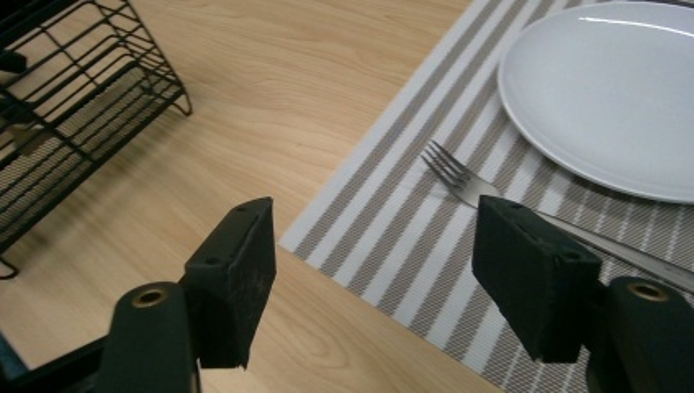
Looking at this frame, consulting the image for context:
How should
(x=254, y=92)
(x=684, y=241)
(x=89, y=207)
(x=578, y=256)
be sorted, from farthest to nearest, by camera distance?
(x=254, y=92) > (x=89, y=207) > (x=684, y=241) > (x=578, y=256)

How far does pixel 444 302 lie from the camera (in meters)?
0.217

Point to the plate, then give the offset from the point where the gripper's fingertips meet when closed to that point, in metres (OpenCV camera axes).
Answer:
(604,90), offset (0.196, -0.093, 0.167)

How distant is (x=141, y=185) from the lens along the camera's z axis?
0.296 metres

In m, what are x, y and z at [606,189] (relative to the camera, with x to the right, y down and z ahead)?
(0.178, -0.006, 0.240)

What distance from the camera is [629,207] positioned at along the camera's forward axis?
0.761 ft

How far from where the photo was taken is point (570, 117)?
0.270 m

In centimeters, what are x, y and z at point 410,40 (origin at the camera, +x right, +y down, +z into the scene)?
(6.3, -15.4, 34.7)

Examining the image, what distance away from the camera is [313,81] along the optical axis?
1.097 feet

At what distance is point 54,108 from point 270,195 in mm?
267

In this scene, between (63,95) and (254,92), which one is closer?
(254,92)

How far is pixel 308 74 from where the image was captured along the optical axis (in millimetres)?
340

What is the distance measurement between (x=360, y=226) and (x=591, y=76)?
8.97 inches

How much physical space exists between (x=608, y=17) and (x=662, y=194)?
18.4 centimetres

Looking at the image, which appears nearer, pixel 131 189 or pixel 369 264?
pixel 369 264

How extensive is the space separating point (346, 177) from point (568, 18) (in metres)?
0.244

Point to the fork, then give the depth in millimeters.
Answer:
[467, 185], 252 millimeters

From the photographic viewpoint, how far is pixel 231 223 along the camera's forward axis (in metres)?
0.084

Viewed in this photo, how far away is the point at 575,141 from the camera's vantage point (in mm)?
258
